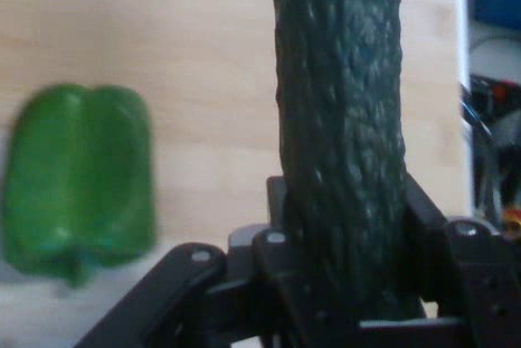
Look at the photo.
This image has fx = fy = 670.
**In standard image pixel coordinates, would the check x(the long dark green cucumber) > x(the green bell pepper at (81,176)) pass? Format: JSON**
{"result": "yes"}

**Scanning the image from right to left, is the green bell pepper at (81,176) passed before the long dark green cucumber? Format: JSON**
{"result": "no"}

**With a depth crop keeping only points closer than some threshold, which of the long dark green cucumber or the green bell pepper at (81,176) could be kept while the other is removed? Format: JSON**
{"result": "the long dark green cucumber"}

**Towing the long dark green cucumber and the green bell pepper at (81,176) away from the lens together, is the long dark green cucumber the trailing one? Format: JSON**
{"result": "yes"}

